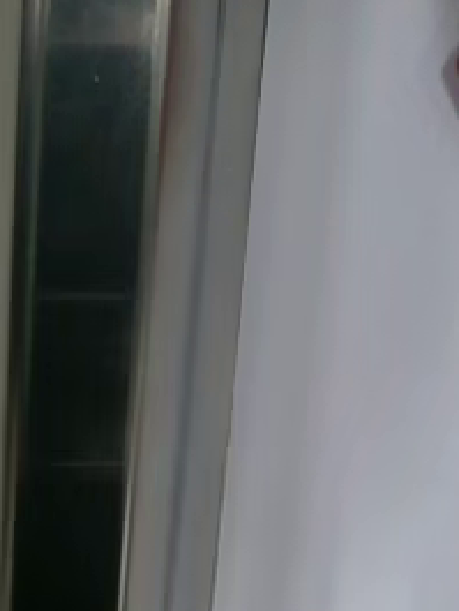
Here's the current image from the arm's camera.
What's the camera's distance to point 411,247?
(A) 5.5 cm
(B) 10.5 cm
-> B
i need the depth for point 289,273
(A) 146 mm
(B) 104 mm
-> B
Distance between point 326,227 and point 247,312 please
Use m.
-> 0.013 m.
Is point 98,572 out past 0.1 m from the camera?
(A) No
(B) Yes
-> A
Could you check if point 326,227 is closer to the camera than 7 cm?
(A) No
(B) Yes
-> A
